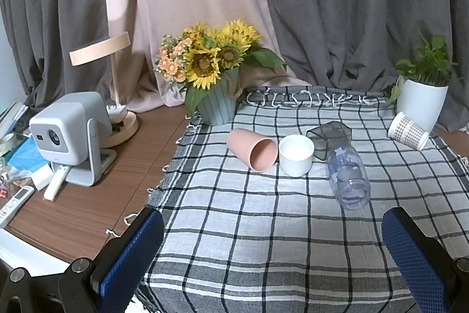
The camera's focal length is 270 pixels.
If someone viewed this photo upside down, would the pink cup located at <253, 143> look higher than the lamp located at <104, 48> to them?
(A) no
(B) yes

(B)

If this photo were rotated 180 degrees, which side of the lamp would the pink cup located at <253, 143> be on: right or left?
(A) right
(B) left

(B)

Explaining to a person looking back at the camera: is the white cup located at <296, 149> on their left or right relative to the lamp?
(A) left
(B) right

(A)

